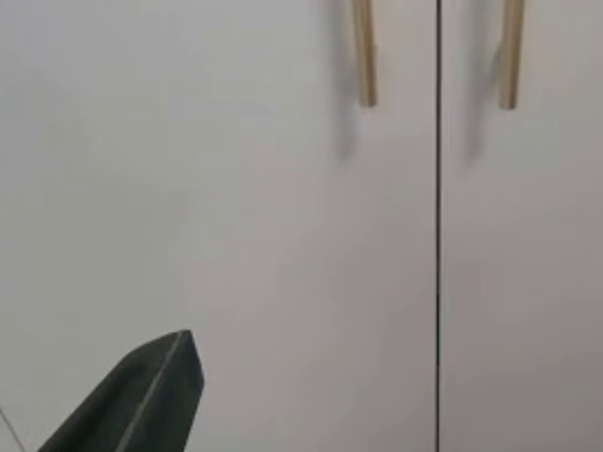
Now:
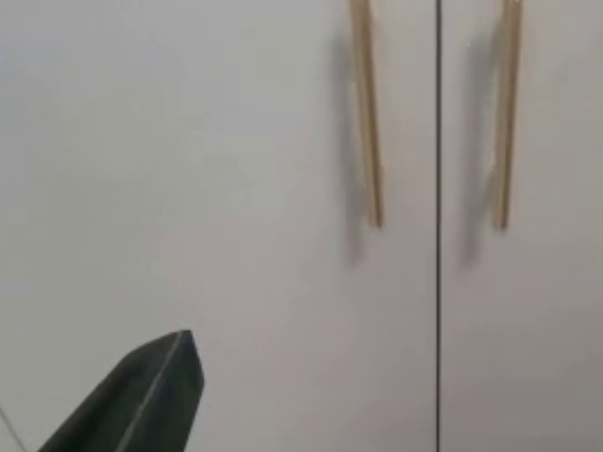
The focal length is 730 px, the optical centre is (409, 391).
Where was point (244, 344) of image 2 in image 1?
[225, 266]
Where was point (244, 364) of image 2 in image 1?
[225, 290]
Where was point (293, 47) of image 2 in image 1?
out of view
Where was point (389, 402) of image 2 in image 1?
[383, 333]
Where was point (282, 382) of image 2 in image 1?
[267, 311]
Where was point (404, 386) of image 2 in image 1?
[400, 314]
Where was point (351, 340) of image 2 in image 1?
[342, 259]
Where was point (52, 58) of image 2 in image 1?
out of view
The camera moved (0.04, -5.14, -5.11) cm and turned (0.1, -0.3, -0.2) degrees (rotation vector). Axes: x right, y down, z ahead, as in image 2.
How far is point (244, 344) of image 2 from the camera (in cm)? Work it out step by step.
Match in image 1: (225, 266)
Lens distortion: small
Corrected for the turn = (225, 266) rotated by (-0.1, 0.3, 0.2) degrees = (230, 267)
Parallax in y = 267 - 344 = -77 px
Pixels from centre = 267 - 391 = -124 px
Depth = (focal length * move down - pixels from centre * move ahead) / parallax = (730 * (-5.14) - (-124) * (-5.11)) / (-77) = (-3752.2 - 633.64) / (-77) = -4385.84 / (-77) = 57.0 cm
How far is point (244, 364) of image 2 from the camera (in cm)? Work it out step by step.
Match in image 1: (225, 290)
Lens distortion: small
Corrected for the turn = (225, 290) rotated by (-0.1, 0.3, 0.2) degrees = (229, 291)
Parallax in y = 291 - 364 = -73 px
Pixels from centre = 291 - 391 = -100 px
Depth = (focal length * move down - pixels from centre * move ahead) / parallax = (730 * (-5.14) - (-100) * (-5.11)) / (-73) = (-3752.2 - 511) / (-73) = -4263.2 / (-73) = 58.4 cm
